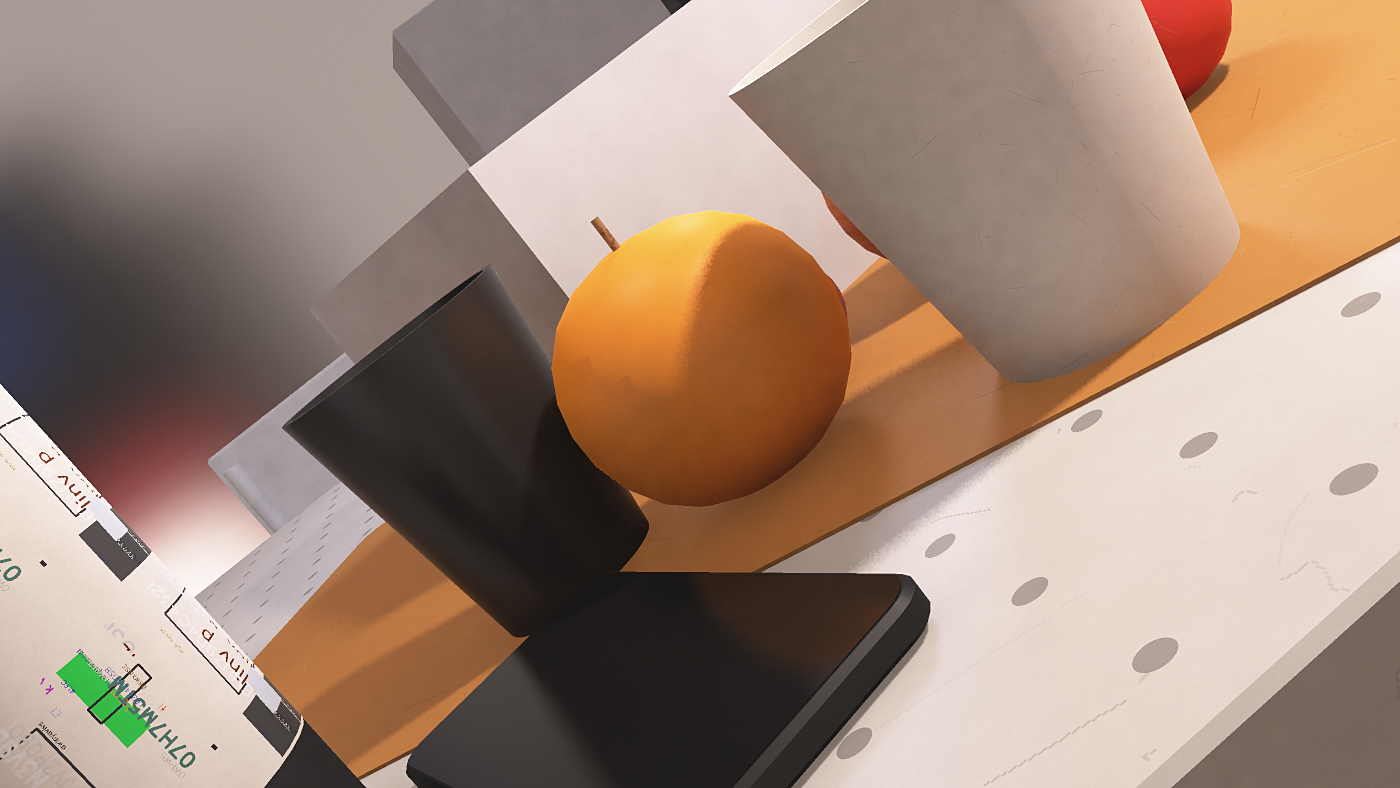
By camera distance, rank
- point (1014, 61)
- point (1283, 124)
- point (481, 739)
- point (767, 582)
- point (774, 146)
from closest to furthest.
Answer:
point (1014, 61)
point (767, 582)
point (481, 739)
point (1283, 124)
point (774, 146)

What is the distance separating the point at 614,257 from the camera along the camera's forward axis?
36.1 centimetres

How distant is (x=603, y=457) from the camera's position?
1.179 feet

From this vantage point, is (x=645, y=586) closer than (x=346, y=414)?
Yes

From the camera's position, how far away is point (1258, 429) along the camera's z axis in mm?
232

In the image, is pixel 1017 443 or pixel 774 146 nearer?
pixel 1017 443

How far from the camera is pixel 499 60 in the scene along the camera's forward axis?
3277 mm

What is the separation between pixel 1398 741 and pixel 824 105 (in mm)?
161

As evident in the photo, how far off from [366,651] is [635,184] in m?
0.211

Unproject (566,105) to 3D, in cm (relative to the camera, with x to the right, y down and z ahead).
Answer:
(-4.7, -10.1, 47.5)

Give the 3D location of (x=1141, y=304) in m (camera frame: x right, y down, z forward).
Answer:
(0.095, -0.019, 0.291)

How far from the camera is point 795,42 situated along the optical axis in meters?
0.343

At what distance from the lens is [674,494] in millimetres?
359

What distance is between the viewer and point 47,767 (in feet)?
0.885

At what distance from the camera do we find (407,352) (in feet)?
1.210

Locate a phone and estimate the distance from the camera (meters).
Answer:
(679, 683), 0.277 meters

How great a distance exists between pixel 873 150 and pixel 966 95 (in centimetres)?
2.3

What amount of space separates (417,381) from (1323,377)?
0.754 ft
